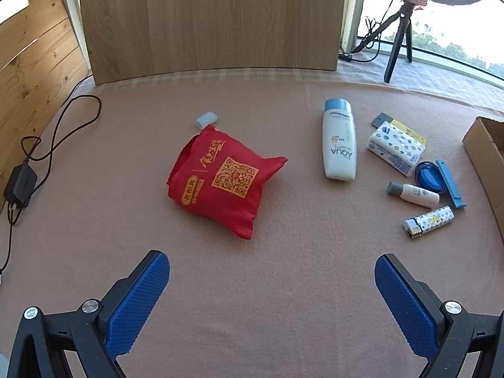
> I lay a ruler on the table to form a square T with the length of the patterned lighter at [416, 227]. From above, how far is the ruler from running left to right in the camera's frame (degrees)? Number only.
83
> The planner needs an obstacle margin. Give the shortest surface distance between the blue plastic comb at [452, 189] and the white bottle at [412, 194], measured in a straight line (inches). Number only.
1.1
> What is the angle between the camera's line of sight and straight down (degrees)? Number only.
34
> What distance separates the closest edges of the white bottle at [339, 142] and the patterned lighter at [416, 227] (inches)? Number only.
3.2
